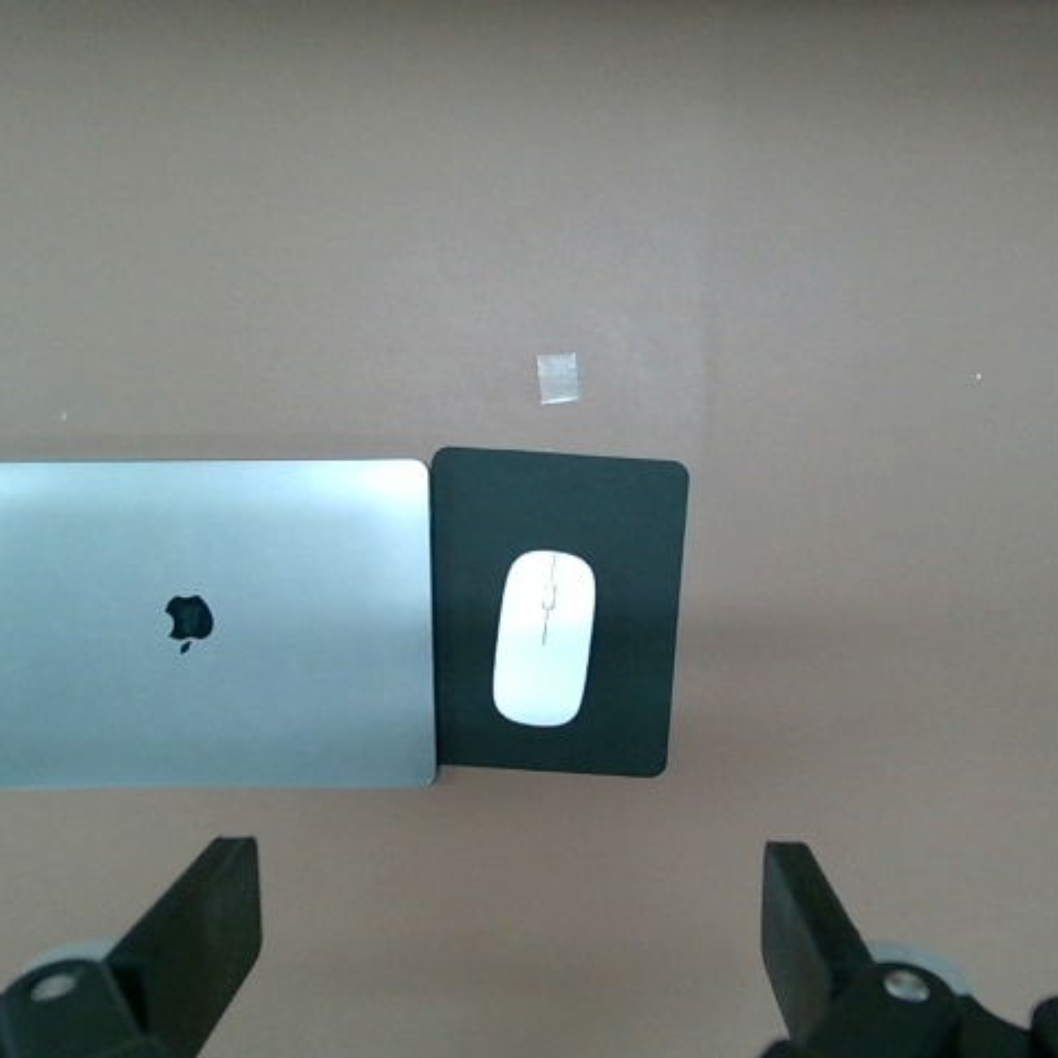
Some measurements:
Could a hand that only just wraps around the white mouse manage to wrap around the laptop? no
If the white mouse and the laptop were moved into a crowded drawer, which would need the smaller clear patch, the laptop or the white mouse? the white mouse
If the image were wrongly displayed as its mirror image, which way would one look from the white mouse to find the laptop, right or left? right
Should a rope on the laptop be pulled rightwards to centre it in the frame? yes
